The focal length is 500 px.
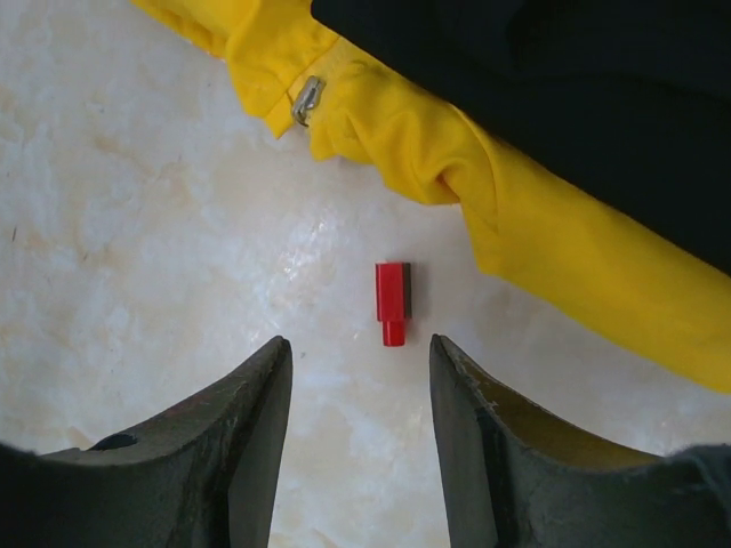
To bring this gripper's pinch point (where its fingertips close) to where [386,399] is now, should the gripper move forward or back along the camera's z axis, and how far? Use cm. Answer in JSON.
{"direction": "forward", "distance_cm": 6.0}

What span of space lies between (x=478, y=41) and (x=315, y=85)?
0.07m

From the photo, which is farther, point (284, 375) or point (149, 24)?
point (149, 24)

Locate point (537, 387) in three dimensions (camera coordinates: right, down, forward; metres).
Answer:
(0.066, 0.044, 0.188)

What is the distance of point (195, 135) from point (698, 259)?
216 millimetres

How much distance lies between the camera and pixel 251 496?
0.311 feet

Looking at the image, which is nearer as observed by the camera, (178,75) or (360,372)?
(360,372)

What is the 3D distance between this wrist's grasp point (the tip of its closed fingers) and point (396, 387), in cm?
6.6

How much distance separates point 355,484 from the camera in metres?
0.21

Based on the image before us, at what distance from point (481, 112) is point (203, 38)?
0.468 feet

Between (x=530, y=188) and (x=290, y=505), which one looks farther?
(x=290, y=505)

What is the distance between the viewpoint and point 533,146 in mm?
155

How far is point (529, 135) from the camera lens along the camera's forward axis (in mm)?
155

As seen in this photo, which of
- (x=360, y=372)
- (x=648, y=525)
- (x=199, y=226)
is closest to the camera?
(x=648, y=525)

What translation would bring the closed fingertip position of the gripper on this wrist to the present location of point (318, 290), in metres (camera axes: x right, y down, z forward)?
(-0.019, -0.014, 0.070)

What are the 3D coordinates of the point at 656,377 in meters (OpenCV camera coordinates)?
(0.104, 0.037, 0.174)

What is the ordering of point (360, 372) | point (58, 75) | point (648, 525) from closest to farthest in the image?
1. point (648, 525)
2. point (360, 372)
3. point (58, 75)

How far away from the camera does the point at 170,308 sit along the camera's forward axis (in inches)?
9.73

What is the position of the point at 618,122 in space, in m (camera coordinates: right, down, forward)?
(0.076, -0.045, 0.146)

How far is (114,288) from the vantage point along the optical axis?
25.9cm

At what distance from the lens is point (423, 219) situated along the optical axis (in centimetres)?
20.3

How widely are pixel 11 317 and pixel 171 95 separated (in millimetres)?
163

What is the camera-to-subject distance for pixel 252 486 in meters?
0.10

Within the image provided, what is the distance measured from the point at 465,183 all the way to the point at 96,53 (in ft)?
0.72

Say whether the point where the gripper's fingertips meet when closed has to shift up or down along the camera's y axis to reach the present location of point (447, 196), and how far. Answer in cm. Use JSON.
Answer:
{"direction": "up", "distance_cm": 4.9}

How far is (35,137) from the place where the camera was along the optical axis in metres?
0.28

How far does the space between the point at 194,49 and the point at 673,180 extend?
0.21 metres
